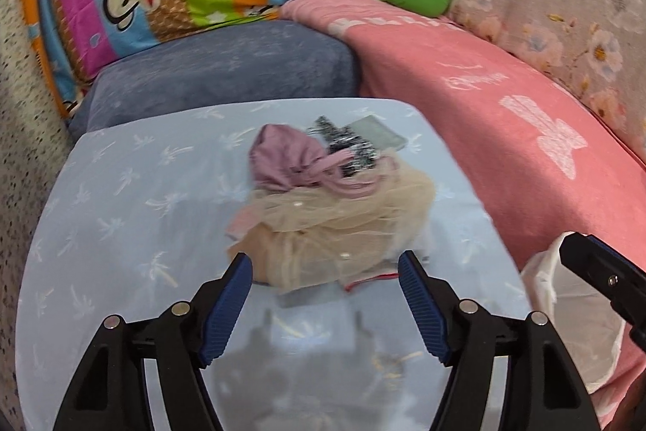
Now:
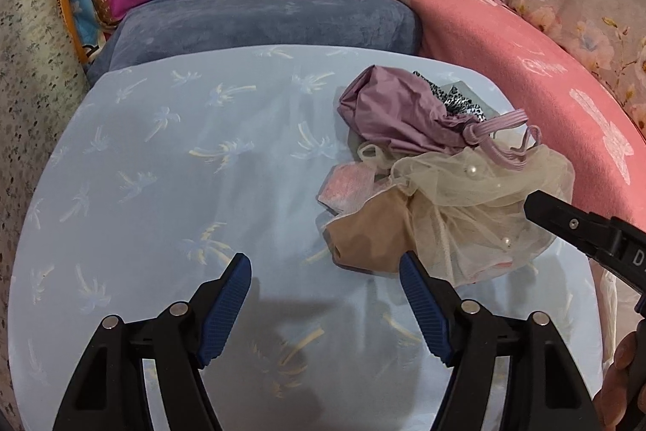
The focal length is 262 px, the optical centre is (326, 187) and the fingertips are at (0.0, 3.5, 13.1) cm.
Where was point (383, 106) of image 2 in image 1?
[268, 158]
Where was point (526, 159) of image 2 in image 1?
[373, 186]
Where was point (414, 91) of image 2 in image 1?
[286, 144]
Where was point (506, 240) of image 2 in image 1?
[344, 254]
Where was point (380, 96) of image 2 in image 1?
[266, 150]
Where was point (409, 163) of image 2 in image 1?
[264, 202]
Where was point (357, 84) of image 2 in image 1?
[256, 141]
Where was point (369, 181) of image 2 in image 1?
[258, 216]
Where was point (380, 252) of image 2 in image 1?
[260, 269]
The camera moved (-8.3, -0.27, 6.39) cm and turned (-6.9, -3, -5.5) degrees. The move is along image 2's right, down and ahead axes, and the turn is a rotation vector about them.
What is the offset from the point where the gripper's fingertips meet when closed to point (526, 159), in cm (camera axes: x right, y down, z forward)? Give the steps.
In image 1: (373, 186)
Lens distortion: too large to triangulate
Depth by eye ≈ 12.5 cm
Right of the camera ≈ 12.2 cm
Down from the camera ≈ -1.7 cm
From the fingertips = (right, down, depth) − fingertips = (12.2, -1.7, 12.5) − (0.0, 3.5, 13.1) = (12.2, -5.2, -0.6) cm
Between the fingers? no
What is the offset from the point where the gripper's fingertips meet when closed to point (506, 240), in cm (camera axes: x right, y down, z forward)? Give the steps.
In image 1: (344, 254)
Lens distortion: too large to triangulate
Depth by eye ≈ 11.9 cm
Right of the camera ≈ 10.1 cm
Down from the camera ≈ 3.0 cm
From the fingertips = (right, down, depth) − fingertips = (10.1, 3.0, 11.9) − (0.0, 3.5, 13.1) = (10.1, -0.5, -1.2) cm
Between the fingers? no
